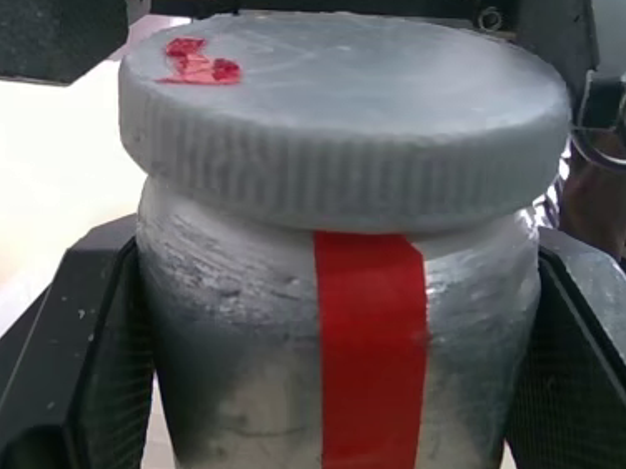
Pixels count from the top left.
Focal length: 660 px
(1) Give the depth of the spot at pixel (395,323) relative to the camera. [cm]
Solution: Roughly 6 cm.
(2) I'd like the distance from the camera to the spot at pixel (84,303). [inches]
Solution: 3 in from the camera.
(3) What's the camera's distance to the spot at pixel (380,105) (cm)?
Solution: 6 cm or so.
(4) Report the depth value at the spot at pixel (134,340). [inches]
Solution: 3 in, roughly.
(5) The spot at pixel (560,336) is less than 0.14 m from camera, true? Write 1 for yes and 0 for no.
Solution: 1
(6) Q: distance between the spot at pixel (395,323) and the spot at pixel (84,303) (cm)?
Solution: Estimated: 3 cm.
